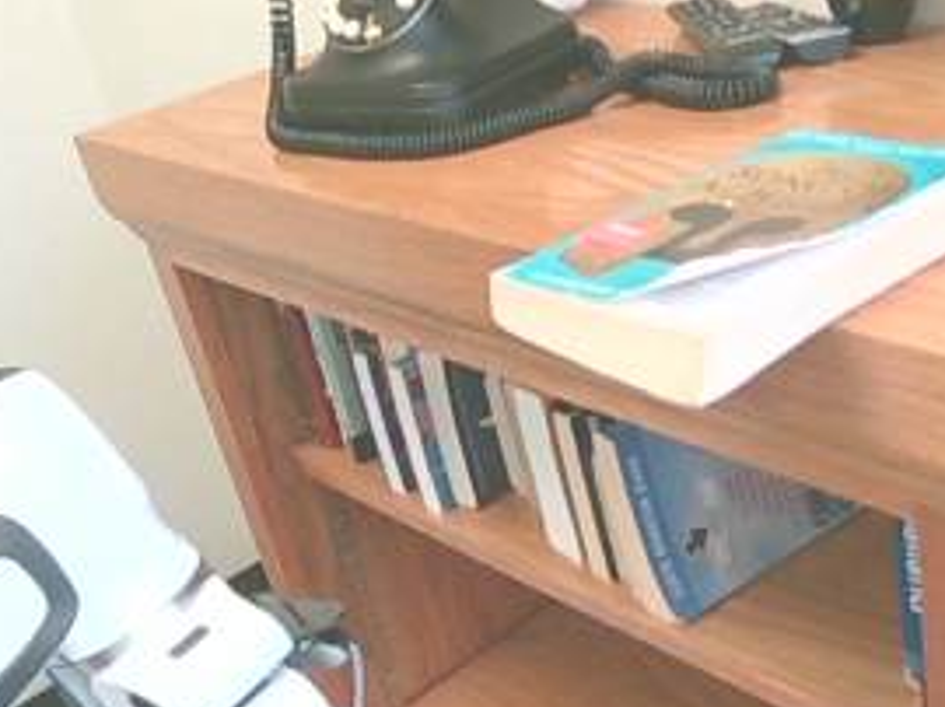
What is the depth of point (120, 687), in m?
0.64
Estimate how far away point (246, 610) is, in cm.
65.5
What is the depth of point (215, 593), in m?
0.67
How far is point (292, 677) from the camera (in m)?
0.65
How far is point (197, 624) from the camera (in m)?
0.65
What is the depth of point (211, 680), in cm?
62.1
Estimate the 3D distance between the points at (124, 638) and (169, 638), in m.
0.02
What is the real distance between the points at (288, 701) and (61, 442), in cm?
15.5
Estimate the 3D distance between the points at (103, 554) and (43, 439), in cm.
5.8
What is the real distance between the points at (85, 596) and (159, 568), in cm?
4.1
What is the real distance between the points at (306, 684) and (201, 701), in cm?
4.9
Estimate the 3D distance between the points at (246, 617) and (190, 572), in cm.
4.0
